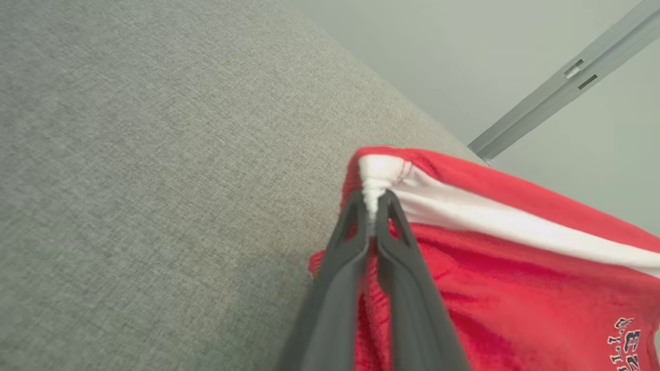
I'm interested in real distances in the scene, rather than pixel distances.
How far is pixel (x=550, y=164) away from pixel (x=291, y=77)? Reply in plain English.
Between pixel (x=550, y=164) and pixel (x=291, y=77), the distance is 63.8 centimetres.
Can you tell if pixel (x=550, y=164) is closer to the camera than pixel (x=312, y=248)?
nope
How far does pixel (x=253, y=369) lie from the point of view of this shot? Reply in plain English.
The camera's distance to pixel (x=253, y=369) comes out to 11.7 centimetres.
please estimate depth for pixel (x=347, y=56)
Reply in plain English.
The image puts pixel (x=347, y=56) at a depth of 29.4 centimetres.
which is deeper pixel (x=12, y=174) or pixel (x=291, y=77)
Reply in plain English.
Looking at pixel (x=12, y=174) and pixel (x=291, y=77), the one further back is pixel (x=291, y=77).
